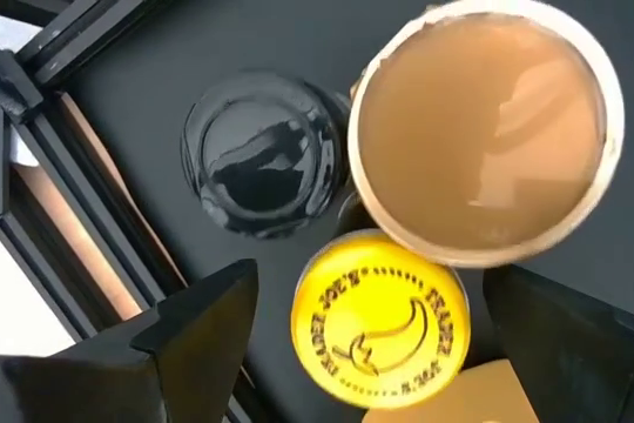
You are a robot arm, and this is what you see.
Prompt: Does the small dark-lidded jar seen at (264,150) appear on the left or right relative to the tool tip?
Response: Left, as far as I can tell.

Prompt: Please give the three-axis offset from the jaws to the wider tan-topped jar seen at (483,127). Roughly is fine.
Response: The wider tan-topped jar seen at (483,127) is 2 centimeters to the right, 5 centimeters up and 2 centimeters back.

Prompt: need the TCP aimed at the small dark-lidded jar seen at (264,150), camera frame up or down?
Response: Direction: up.

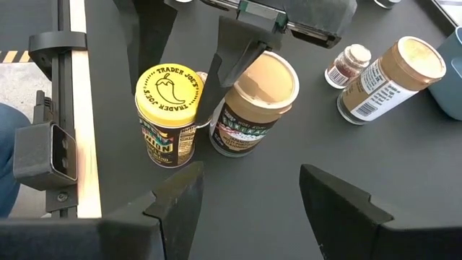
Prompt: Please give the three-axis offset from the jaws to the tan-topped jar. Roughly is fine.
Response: The tan-topped jar is 1 centimeter to the right, 1 centimeter up and 7 centimeters forward.

